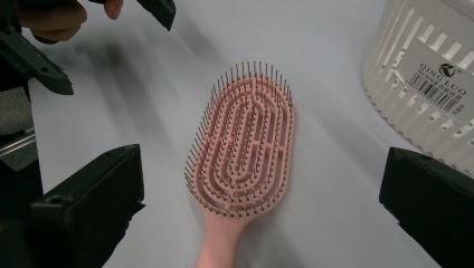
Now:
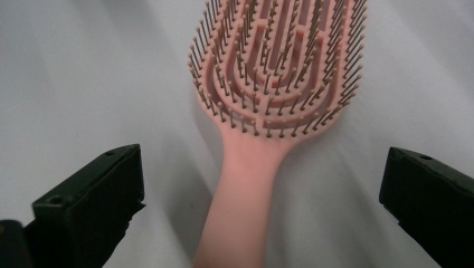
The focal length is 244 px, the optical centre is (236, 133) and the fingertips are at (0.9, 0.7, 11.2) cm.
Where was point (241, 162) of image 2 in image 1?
[215, 234]
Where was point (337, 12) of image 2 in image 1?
[278, 131]
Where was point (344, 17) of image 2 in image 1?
[284, 133]
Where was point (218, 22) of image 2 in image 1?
[205, 140]
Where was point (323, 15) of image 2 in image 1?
[269, 133]
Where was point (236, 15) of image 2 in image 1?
[216, 135]
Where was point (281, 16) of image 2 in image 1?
[243, 135]
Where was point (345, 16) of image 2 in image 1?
[285, 132]
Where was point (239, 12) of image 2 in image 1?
[218, 133]
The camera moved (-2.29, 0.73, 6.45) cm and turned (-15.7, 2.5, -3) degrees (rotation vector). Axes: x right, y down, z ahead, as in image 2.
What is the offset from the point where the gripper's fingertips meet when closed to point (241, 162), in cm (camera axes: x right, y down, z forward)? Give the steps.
Same point in image 1: (215, 234)
Lens distortion: small
With the camera's turn undone = (215, 234) rotated by (15.7, -2.5, 3) degrees = (203, 161)
Disparity in x = 203 - 241 = -38 px
Pixels from centre = 203 - 236 = -33 px
Depth = (focal length * move right - pixels from centre * move ahead) / disparity = (244 * (-2.29) - (-33) * 6.45) / (-38) = (-558.76 - (-212.85)) / (-38) = -345.91 / (-38) = 9.1 cm
Right of the camera = (x - centre x) * depth / focal length = (241 - 236) * 9.1 / 244 = 0.2 cm
Down from the camera = (y - centre y) * depth / focal length = (162 - 133) * 9.1 / 244 = 1.1 cm
From the fingertips = (right, down, depth) - fingertips = (0.2, 1.1, 9.1) - (0.9, 0.7, 11.2) = (-0.7, 0.4, -2.1) cm
Between the fingers? yes
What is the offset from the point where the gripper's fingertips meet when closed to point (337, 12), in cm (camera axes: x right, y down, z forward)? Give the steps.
Same point in image 1: (278, 131)
Lens distortion: small
With the camera's turn undone = (278, 131) rotated by (15.7, -2.5, 3) degrees = (270, 65)
Disparity in x = 270 - 337 = -67 px
Pixels from centre = 270 - 236 = 34 px
Depth = (focal length * move right - pixels from centre * move ahead) / disparity = (244 * (-2.29) - 34 * 6.45) / (-67) = (-558.76 - 219.3) / (-67) = -778.06 / (-67) = 11.6 cm
Right of the camera = (x - centre x) * depth / focal length = (337 - 236) * 11.6 / 244 = 4.8 cm
Down from the camera = (y - centre y) * depth / focal length = (12 - 133) * 11.6 / 244 = -5.8 cm
From the fingertips = (right, down, depth) - fingertips = (4.8, -5.8, 11.6) - (0.9, 0.7, 11.2) = (3.9, -6.5, 0.4) cm
Between the fingers? no
